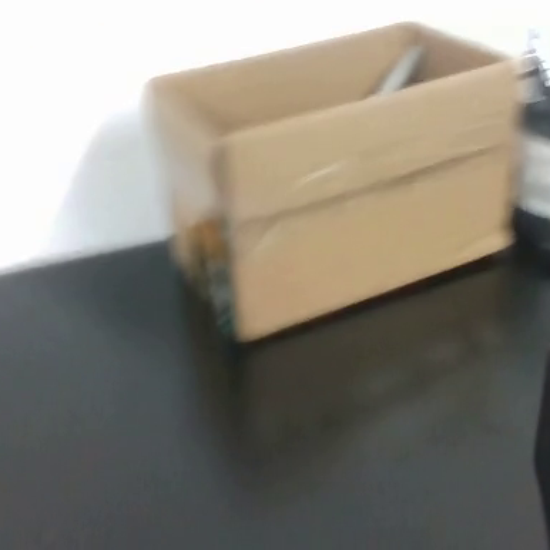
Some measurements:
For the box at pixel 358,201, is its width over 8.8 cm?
Yes
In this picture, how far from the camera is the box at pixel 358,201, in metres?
0.49 m
